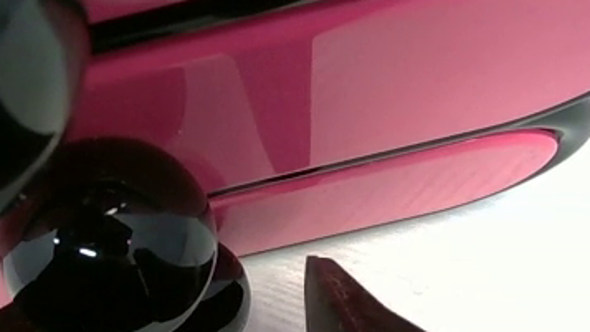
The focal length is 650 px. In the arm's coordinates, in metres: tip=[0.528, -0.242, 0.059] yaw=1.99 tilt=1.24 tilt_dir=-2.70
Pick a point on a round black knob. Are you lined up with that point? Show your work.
Round black knob: pixel (108, 245)
Going straight down, the gripper lands at: (202, 270)
Error right in the image ≈ -0.006 m
Error up in the image ≈ -0.013 m, ignoring height (the point only appears above the landing spot because of the viewpoint)
Image right, in the arm's axes = (cos(yaw), sin(yaw)) = (cos(1.99), sin(1.99)) = (-0.407, 0.913)
Image up, in the arm's axes = (-sin(yaw), cos(yaw)) = (-0.913, -0.407)
Move = error right · image right + error up · image up = -0.006 · (-0.407, 0.913) + (-0.013) · (-0.913, -0.407) = (0.014, 0.000) m
New position = tip + move = (0.528, -0.242) + (0.014, 0.000) = (0.542, -0.242) m
Length of the move = √(0.014² + 0.000²) = 0.014 m
Lined up (within 0.02 m)? 0.014 < 0.02, so yes
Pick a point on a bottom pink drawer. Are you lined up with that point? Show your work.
Bottom pink drawer: pixel (423, 182)
Going straight down, the gripper lands at: (202, 270)
Error right in the image ≈ 0.050 m
Error up in the image ≈ 0.017 m
Image right, in the arm's axes = (cos(yaw), sin(yaw)) = (cos(1.99), sin(1.99)) = (-0.407, 0.913)
Image up, in the arm's axes = (-sin(yaw), cos(yaw)) = (-0.913, -0.407)
Move = error right · image right + error up · image up = 0.050 · (-0.407, 0.913) + 0.017 · (-0.913, -0.407) = (-0.036, 0.039) m
New position = tip + move = (0.528, -0.242) + (-0.036, 0.039) = (0.492, -0.203) m
Length of the move = √((-0.036)² + 0.039²) = 0.053 m
Lined up (within 0.02 m)? 0.053 ≥ 0.02, so no
